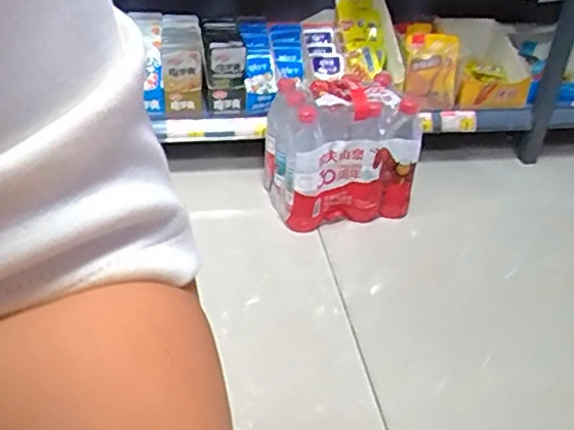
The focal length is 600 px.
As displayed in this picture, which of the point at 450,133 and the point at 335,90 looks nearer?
the point at 335,90

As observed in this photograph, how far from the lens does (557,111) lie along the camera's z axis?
4.939 ft

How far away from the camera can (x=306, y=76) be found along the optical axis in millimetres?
1321

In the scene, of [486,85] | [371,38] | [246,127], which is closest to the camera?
[246,127]

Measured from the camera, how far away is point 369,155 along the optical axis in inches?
43.08

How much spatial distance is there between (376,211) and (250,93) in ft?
1.131

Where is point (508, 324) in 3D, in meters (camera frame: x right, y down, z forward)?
(0.659, 0.324, 1.775)

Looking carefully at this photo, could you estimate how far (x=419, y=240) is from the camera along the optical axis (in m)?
1.554

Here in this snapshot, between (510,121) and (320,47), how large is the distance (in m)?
0.572

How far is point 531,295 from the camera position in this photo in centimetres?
166.5

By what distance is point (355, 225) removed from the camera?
1173mm

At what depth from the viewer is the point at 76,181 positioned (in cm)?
14.8

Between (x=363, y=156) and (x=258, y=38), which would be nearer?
(x=363, y=156)

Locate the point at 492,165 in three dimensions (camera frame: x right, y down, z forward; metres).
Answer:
(0.520, -0.126, 1.510)

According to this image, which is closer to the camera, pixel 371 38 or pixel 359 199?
pixel 359 199

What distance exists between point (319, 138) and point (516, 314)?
3.283 feet

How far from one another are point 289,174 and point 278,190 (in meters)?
0.070

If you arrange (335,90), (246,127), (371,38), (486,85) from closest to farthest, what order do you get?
(335,90) < (246,127) < (371,38) < (486,85)

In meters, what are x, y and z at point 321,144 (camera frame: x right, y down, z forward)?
(0.060, -0.123, 1.043)

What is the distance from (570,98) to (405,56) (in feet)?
1.991

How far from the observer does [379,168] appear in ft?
3.602

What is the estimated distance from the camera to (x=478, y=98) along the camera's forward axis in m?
1.549

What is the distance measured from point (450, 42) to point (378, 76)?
0.269 m
